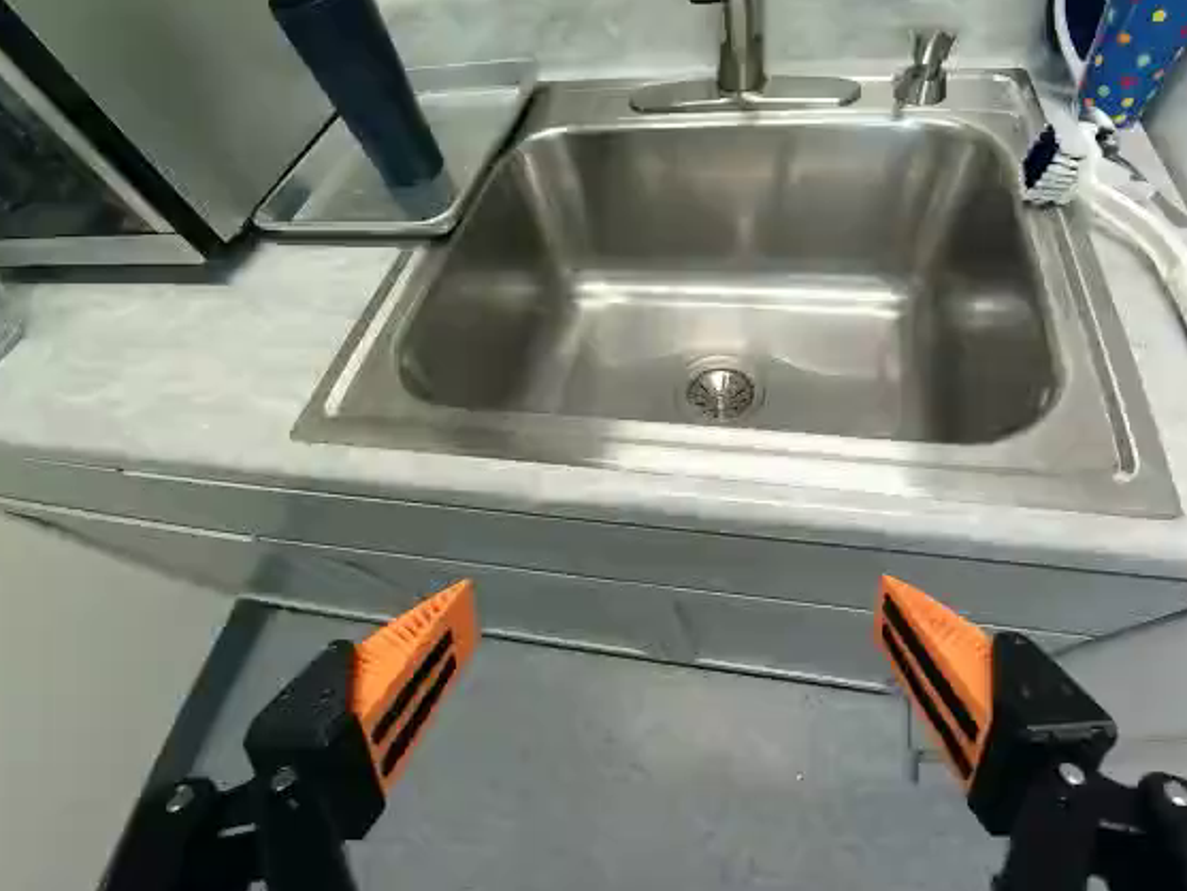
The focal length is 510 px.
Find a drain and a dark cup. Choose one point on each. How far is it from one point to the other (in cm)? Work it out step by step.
Drain: at (721, 389), depth ~ 66.0 cm
Dark cup: at (365, 84), depth ~ 46.9 cm
Gap in the image plane ~ 43.3 cm
Depth gap = 66.0 - 46.9 = 19.1 cm
Distance = sqrt(gap in the image plane**2 + depth gap**2) = sqrt(43.3**2 + 19.1**2) = 47.3 cm
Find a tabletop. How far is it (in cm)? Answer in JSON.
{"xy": [141, 380], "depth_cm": 46.1}
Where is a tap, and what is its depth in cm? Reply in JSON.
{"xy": [742, 20], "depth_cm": 49.2}
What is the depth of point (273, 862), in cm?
8.9
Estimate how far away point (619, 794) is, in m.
1.01
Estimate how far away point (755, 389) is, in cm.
65.4
